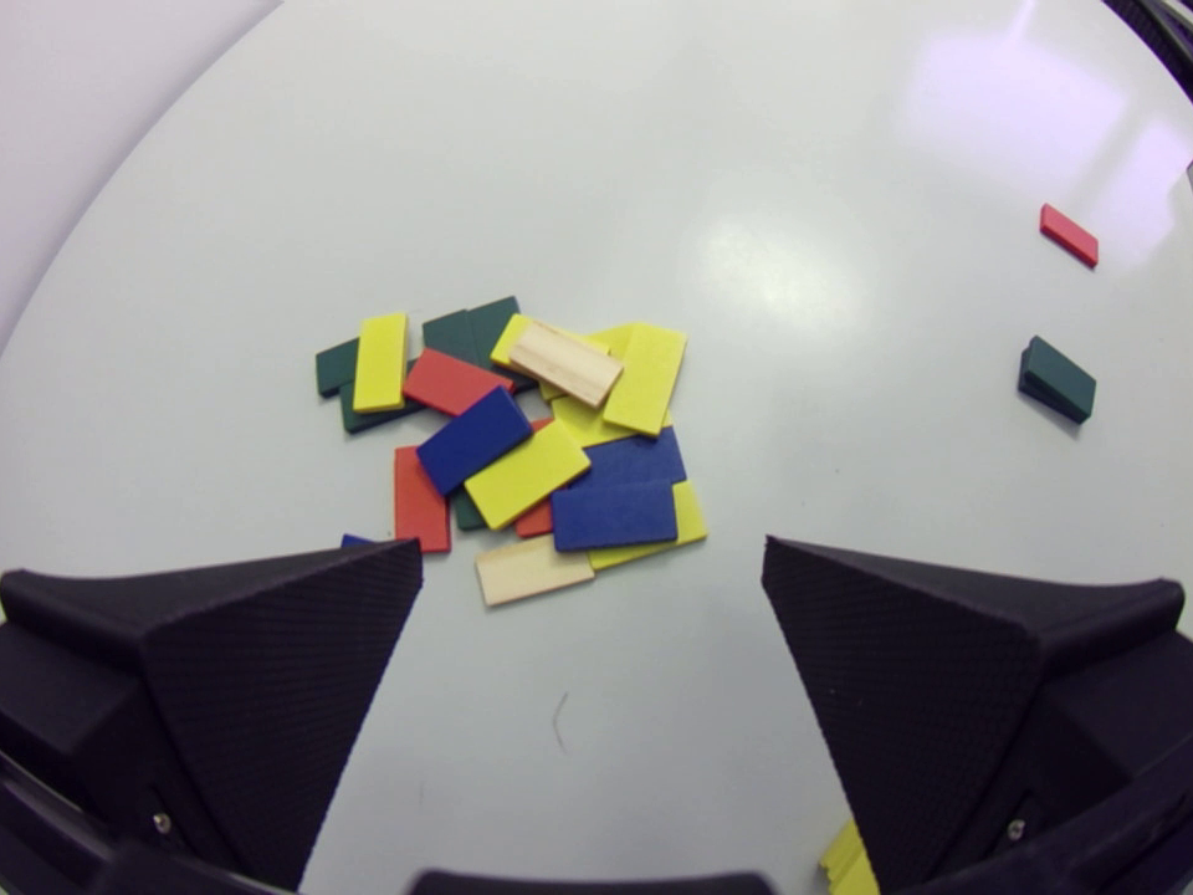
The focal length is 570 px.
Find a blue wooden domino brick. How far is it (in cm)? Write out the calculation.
Pixel: (482, 433)
Opposite edges: (426, 472), (518, 408)
Size in the image = √((518 − 426)² + (472 − 408)²) = 112 px
True size ≈ 4.2 cm
Depth = focal length × true size / size in the image = 570 × 4.2 / 112 = 21.4 cm
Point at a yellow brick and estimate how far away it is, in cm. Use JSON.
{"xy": [383, 331], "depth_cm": 22.6}
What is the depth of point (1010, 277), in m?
0.22
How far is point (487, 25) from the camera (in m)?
0.33
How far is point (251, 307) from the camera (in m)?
0.26
